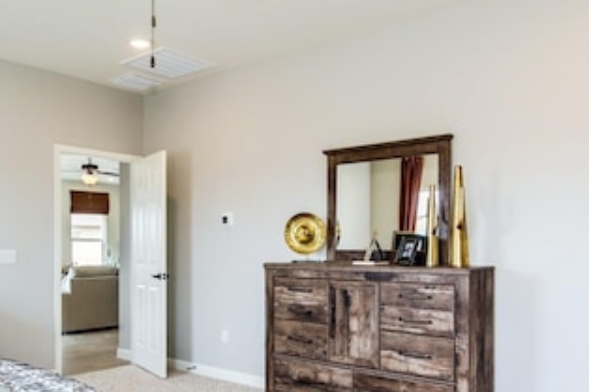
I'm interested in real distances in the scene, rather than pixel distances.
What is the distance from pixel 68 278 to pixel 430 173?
18.7ft

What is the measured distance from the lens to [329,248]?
4.25 m

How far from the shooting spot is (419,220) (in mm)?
3839

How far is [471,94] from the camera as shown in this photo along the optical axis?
373cm

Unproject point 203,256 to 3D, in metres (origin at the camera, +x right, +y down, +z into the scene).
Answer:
(-0.86, 0.57, 5.22)

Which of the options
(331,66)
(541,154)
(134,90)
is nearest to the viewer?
(541,154)

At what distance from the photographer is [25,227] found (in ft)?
15.8

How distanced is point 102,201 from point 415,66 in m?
8.87

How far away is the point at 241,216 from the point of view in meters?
4.96

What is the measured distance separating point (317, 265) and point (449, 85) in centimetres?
150

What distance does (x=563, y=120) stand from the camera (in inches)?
132

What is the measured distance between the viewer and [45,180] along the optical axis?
499 centimetres

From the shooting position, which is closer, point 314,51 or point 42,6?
point 42,6

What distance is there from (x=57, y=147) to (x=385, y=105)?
9.74ft

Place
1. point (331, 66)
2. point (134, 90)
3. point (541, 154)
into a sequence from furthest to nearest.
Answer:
1. point (134, 90)
2. point (331, 66)
3. point (541, 154)

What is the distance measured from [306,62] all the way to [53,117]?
236cm

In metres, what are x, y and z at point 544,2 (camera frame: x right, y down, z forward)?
(1.49, -1.14, 3.47)

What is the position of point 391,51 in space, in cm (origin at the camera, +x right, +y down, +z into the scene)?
(69, -103, 413)

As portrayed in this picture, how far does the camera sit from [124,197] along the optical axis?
20.3 ft

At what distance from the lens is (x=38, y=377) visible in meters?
2.33

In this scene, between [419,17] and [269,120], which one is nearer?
[419,17]

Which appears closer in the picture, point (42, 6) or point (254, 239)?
point (42, 6)

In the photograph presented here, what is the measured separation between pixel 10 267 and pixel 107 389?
1324mm
